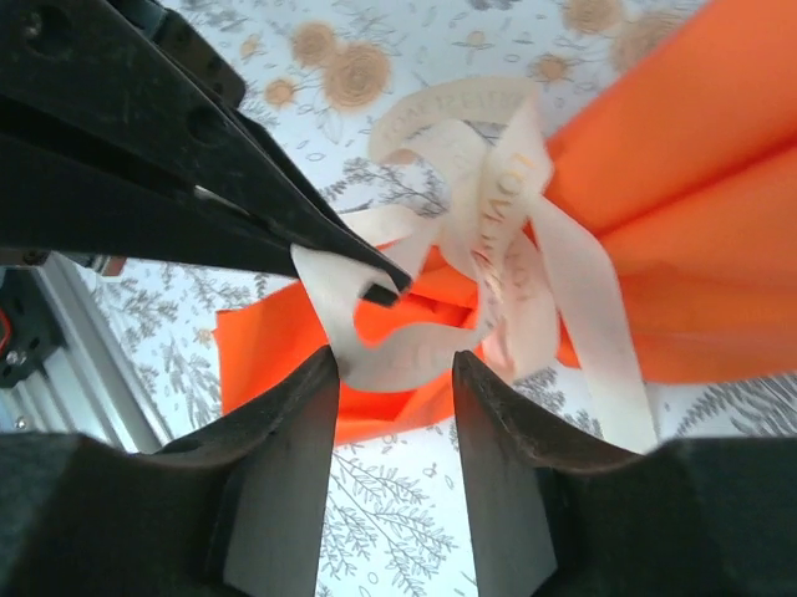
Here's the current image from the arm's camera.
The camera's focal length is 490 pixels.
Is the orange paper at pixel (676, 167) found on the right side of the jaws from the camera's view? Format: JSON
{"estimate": true}
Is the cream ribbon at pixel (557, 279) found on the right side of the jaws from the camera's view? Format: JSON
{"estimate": true}
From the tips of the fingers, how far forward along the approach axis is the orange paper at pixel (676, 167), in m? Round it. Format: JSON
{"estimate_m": 0.07}
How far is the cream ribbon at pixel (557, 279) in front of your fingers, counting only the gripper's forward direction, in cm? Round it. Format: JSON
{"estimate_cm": 5}
